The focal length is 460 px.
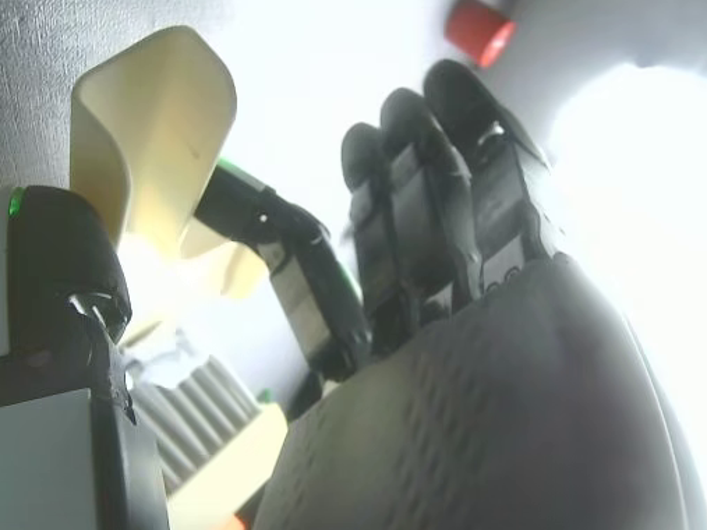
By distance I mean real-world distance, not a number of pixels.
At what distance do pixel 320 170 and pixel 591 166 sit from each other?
22.3 cm

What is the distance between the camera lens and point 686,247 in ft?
1.119

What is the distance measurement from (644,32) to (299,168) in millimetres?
246

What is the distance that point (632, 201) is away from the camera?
1.153 ft

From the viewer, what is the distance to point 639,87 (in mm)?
309

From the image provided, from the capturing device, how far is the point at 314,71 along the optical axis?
8.72 inches

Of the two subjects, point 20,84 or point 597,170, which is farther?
point 597,170

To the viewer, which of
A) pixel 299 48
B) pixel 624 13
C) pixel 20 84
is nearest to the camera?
pixel 20 84

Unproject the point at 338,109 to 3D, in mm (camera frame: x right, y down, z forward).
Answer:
(-8, -88, 262)

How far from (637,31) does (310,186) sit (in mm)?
242

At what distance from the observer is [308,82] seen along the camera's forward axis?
0.738ft

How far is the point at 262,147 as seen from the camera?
23.2 centimetres

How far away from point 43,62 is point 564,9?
0.332m

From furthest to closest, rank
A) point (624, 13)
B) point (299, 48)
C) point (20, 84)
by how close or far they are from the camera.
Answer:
point (624, 13) > point (299, 48) > point (20, 84)

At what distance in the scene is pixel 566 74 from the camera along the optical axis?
1.116ft

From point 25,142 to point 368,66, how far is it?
6.76 inches

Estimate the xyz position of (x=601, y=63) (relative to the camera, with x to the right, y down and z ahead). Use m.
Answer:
(0.178, -0.145, 0.320)

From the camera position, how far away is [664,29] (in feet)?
0.938

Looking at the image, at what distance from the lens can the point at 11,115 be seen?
5.12 inches

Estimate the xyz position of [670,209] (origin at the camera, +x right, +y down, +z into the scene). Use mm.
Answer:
(241, -42, 335)

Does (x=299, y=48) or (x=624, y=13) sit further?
(x=624, y=13)

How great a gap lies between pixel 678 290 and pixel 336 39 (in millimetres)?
340
